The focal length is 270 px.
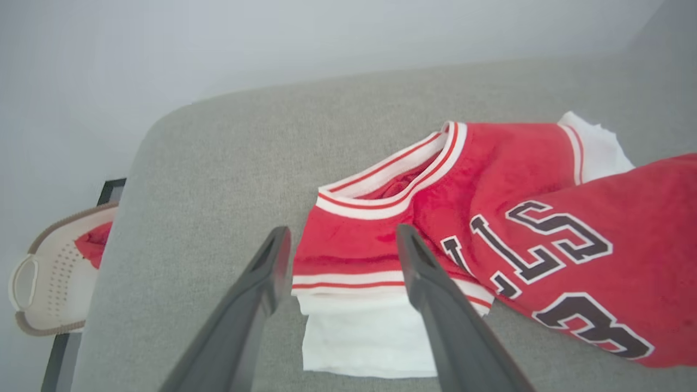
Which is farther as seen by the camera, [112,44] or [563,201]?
[112,44]

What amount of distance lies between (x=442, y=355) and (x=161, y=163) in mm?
381

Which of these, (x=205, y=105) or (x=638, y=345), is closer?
(x=638, y=345)

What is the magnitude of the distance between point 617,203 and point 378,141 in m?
0.208

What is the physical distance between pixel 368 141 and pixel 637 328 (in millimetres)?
263

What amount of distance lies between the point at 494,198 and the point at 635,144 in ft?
0.724

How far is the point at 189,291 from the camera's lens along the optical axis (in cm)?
23.7

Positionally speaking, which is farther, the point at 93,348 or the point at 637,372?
the point at 93,348

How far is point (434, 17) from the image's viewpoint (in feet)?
1.565

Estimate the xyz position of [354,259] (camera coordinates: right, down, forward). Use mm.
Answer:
(4, 58, 216)

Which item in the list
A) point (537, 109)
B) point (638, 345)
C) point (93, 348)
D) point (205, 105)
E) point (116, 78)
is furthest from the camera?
point (116, 78)

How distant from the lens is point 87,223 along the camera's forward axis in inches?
22.61

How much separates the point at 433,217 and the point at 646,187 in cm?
13.6

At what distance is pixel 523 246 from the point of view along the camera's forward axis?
7.22 inches

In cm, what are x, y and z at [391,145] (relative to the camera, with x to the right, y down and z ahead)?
(4.7, -4.9, 30.2)

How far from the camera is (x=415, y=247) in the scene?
0.092 meters

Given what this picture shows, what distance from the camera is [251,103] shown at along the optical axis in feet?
1.226

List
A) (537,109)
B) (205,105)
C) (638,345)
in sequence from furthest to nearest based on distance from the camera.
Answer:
1. (205,105)
2. (537,109)
3. (638,345)

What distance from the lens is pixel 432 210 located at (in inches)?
9.04

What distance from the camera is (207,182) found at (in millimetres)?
304

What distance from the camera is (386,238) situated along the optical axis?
0.711ft

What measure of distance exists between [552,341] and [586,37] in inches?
26.41

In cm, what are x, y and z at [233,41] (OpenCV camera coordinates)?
(-20.6, -26.1, 46.8)
